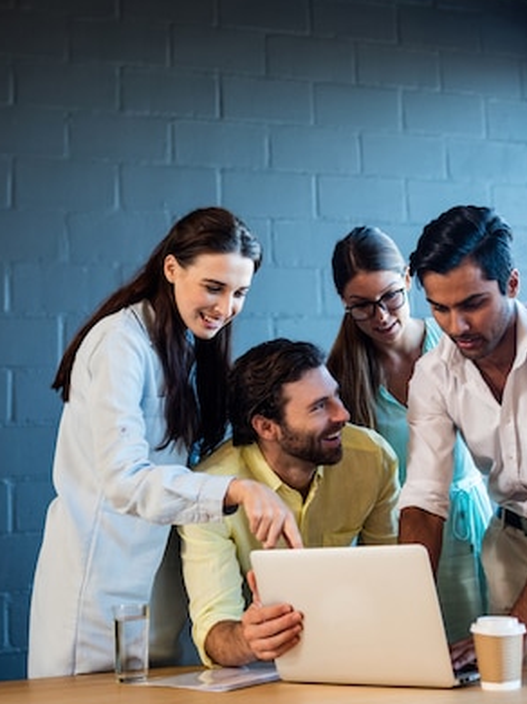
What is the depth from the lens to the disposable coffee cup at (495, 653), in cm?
151.6
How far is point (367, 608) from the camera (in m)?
1.572
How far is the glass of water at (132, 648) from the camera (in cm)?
173.1
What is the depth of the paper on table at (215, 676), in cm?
171.2
